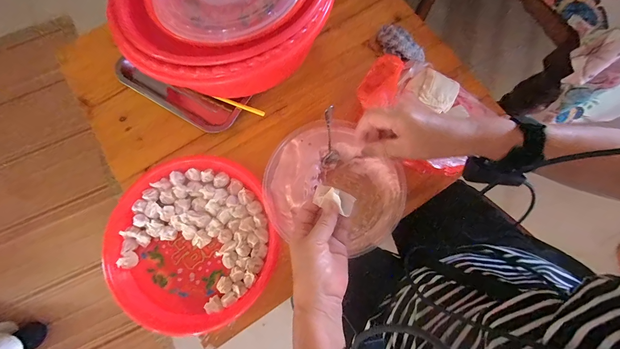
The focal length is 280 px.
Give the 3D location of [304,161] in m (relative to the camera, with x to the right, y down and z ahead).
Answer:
(-0.009, -0.022, 0.482)

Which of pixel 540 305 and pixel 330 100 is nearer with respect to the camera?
pixel 540 305

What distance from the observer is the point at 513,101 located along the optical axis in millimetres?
725

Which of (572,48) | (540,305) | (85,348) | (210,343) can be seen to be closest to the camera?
(540,305)

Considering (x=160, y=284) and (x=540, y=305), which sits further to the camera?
(x=160, y=284)

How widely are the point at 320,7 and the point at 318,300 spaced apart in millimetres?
410

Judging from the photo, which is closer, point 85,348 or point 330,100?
point 330,100

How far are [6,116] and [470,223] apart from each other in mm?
1828

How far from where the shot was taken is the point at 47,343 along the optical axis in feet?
3.33

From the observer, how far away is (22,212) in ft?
4.06

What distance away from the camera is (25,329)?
101.7 centimetres

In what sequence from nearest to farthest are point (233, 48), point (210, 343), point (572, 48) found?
point (233, 48) → point (210, 343) → point (572, 48)

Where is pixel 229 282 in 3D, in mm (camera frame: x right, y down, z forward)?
(-132, 177, 461)

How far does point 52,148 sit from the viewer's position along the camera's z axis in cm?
130.3

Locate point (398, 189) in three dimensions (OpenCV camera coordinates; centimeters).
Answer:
(15.0, 2.5, 47.7)

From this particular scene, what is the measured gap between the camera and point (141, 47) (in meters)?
0.42

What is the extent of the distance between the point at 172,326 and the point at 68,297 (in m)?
0.96

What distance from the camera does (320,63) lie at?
582 mm

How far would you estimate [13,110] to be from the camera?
1.25 metres

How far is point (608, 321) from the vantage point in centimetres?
23.8

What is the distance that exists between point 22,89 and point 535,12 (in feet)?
6.18

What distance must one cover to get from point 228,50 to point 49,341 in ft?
4.27

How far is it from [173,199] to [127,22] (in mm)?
288
